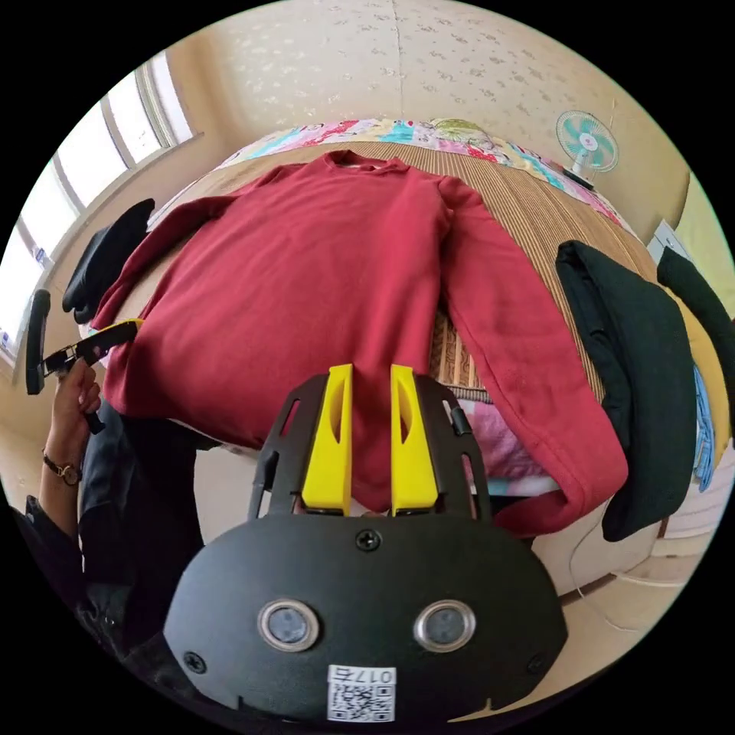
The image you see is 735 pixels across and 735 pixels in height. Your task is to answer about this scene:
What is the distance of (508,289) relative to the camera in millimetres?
204

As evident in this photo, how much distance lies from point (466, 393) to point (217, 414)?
251 millimetres

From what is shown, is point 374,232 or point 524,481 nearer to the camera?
point 524,481

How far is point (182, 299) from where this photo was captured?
0.725 feet

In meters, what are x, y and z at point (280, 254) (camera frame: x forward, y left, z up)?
(0.235, 0.109, 0.151)

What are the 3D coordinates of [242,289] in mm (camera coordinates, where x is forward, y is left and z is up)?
(216, 147, 99)

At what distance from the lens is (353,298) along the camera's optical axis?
8.08 inches

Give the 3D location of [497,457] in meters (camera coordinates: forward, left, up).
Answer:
(0.169, -0.122, -0.078)

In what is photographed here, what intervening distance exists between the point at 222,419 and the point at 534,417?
0.297 metres

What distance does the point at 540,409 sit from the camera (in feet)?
0.477

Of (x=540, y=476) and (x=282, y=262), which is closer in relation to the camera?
(x=540, y=476)

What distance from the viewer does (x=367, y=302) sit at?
0.666 feet

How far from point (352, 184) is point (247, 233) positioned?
217mm

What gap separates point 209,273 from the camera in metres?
0.235

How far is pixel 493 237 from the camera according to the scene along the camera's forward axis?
0.801 ft

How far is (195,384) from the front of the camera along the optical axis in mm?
188

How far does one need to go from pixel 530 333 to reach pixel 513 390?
0.076 m

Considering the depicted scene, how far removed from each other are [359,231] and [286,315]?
0.514ft

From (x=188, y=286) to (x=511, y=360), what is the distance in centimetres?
41.1

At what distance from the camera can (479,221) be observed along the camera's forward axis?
10.32 inches

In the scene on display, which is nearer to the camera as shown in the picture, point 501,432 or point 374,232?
point 501,432
